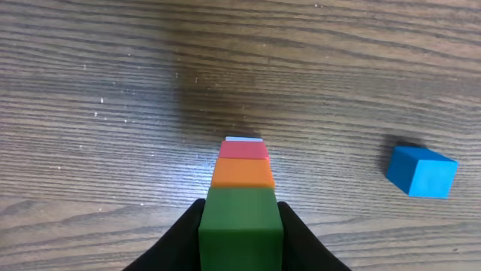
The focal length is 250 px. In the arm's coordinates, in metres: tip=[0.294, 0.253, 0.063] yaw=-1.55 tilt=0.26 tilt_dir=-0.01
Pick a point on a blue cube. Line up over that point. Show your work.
Blue cube: at (422, 171)
Going straight down, the gripper lands at: (240, 213)
Error right in the picture ~ 0.115 m
Error up in the picture ~ 0.000 m
Picture right, in the arm's axes = (cos(yaw), sin(yaw)) = (cos(-1.55), sin(-1.55)) = (0.021, -1.000)
Picture up, in the arm's axes = (-sin(yaw), cos(yaw)) = (1.000, 0.021)
Move = error right * picture right + error up * picture up = 0.115 * (0.021, -1.000) + 0.000 * (1.000, 0.021) = (0.002, -0.115) m
Goal = tip + move = (0.294, 0.253) + (0.002, -0.115) = (0.296, 0.138) m
Distance to move = sqrt(0.002**2 + (-0.115)**2) = 0.115 m
Lined up to begin with (within 0.02 m)? 0.115 >= 0.02, so no
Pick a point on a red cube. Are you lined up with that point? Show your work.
Red cube: at (243, 149)
Going straight down, the gripper lands at: (240, 213)
Error right in the picture ~ 0.001 m
Error up in the picture ~ 0.017 m
Picture right, in the arm's axes = (cos(yaw), sin(yaw)) = (cos(-1.55), sin(-1.55)) = (0.021, -1.000)
Picture up, in the arm's axes = (-sin(yaw), cos(yaw)) = (1.000, 0.021)
Move = error right * picture right + error up * picture up = 0.001 * (0.021, -1.000) + 0.017 * (1.000, 0.021) = (0.017, -0.001) m
Goal = tip + move = (0.294, 0.253) + (0.017, -0.001) = (0.311, 0.252) m
Distance to move = sqrt(0.017**2 + (-0.001)**2) = 0.017 m
Lined up (within 0.02 m)? 0.017 < 0.02, so yes
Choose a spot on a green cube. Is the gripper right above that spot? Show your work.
Green cube: at (240, 235)
Going straight down, the gripper lands at: (240, 213)
Error right in the picture ~ -0.001 m
Error up in the picture ~ 0.008 m (measured in the arm's xy plane; from this camera angle, the point appears below the landing spot)
Picture right, in the arm's axes = (cos(yaw), sin(yaw)) = (cos(-1.55), sin(-1.55)) = (0.021, -1.000)
Picture up, in the arm's axes = (-sin(yaw), cos(yaw)) = (1.000, 0.021)
Move = error right * picture right + error up * picture up = -0.001 * (0.021, -1.000) + 0.008 * (1.000, 0.021) = (0.008, 0.001) m
Goal = tip + move = (0.294, 0.253) + (0.008, 0.001) = (0.302, 0.254) m
Distance to move = sqrt(0.008**2 + 0.001**2) = 0.008 m
Lined up (within 0.02 m)? 0.008 < 0.02, so yes
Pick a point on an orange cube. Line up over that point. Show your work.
Orange cube: at (243, 173)
Going straight down, the gripper lands at: (240, 213)
Error right in the picture ~ 0.001 m
Error up in the picture ~ 0.014 m
Picture right, in the arm's axes = (cos(yaw), sin(yaw)) = (cos(-1.55), sin(-1.55)) = (0.021, -1.000)
Picture up, in the arm's axes = (-sin(yaw), cos(yaw)) = (1.000, 0.021)
Move = error right * picture right + error up * picture up = 0.001 * (0.021, -1.000) + 0.014 * (1.000, 0.021) = (0.014, -0.001) m
Goal = tip + move = (0.294, 0.253) + (0.014, -0.001) = (0.308, 0.252) m
Distance to move = sqrt(0.014**2 + (-0.001)**2) = 0.014 m
Lined up to begin with (within 0.02 m)? 0.014 < 0.02, so yes
